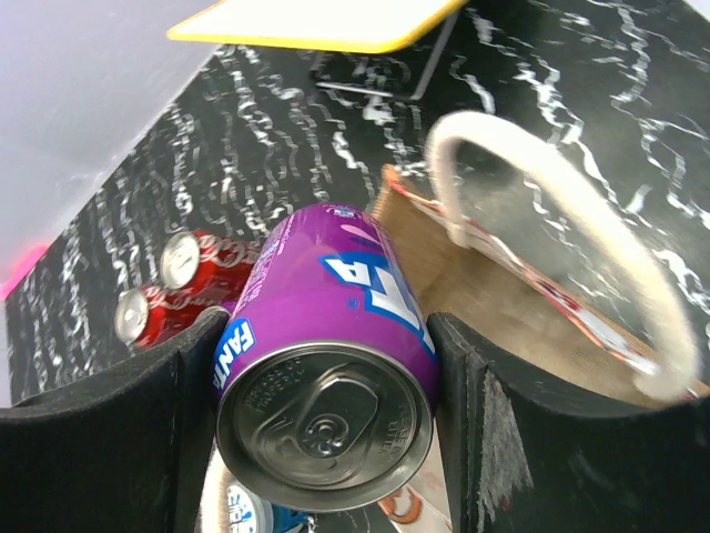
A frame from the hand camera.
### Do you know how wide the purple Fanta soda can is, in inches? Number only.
2.3

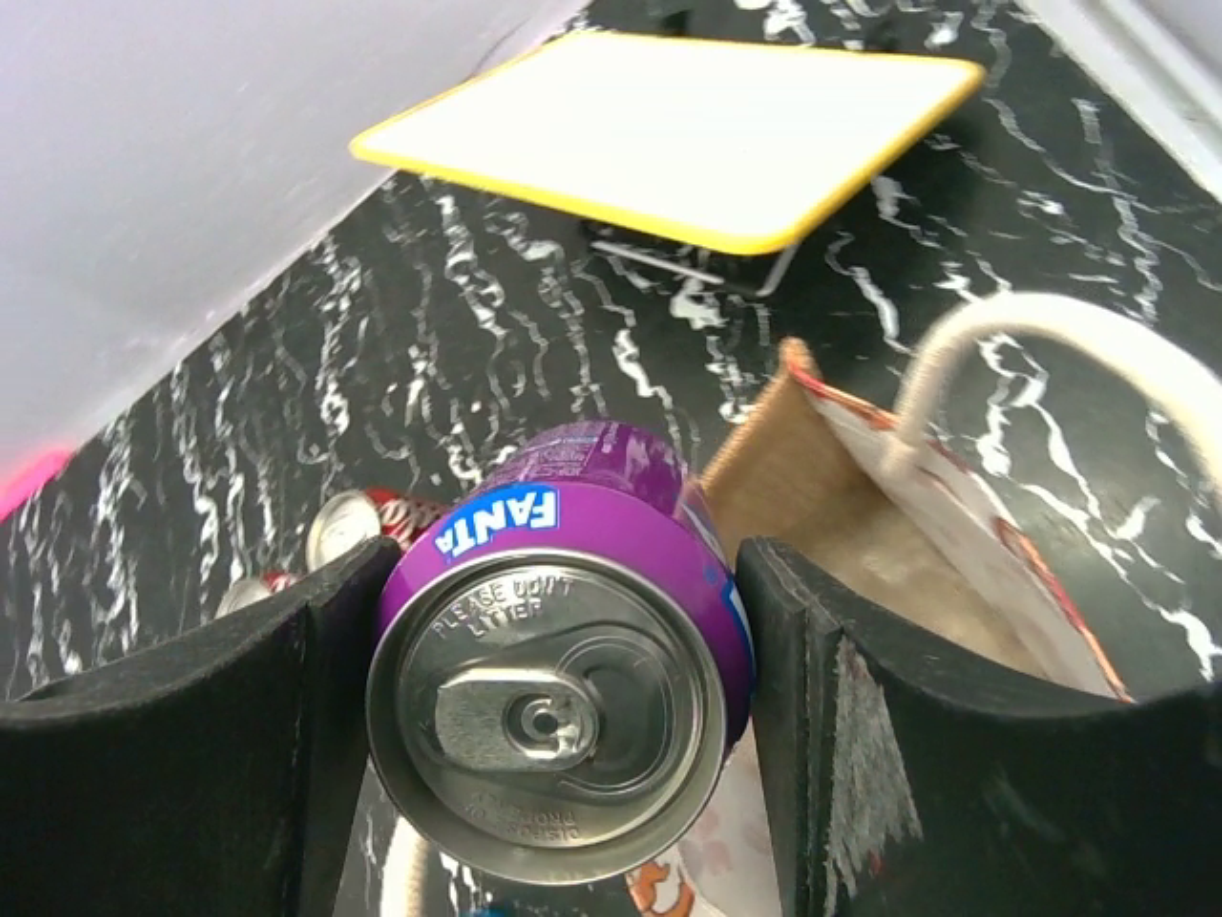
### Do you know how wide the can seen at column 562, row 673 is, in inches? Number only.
2.3

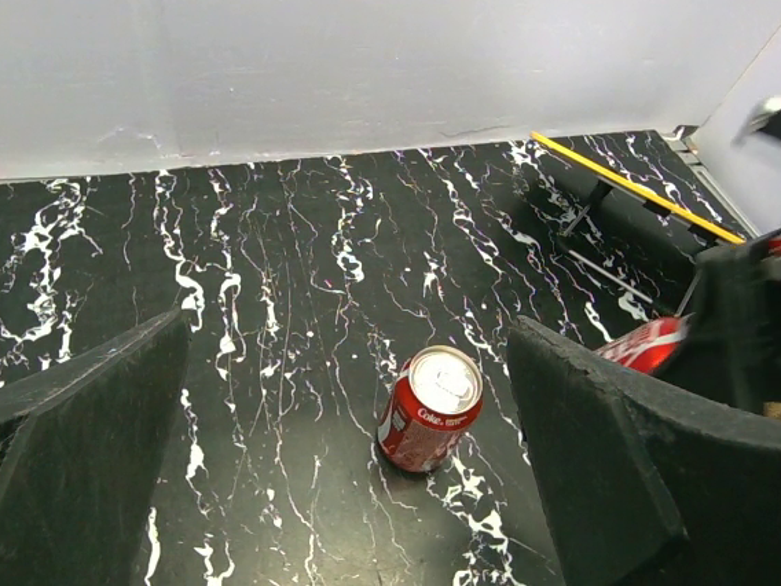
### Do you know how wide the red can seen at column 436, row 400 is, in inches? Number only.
2.3

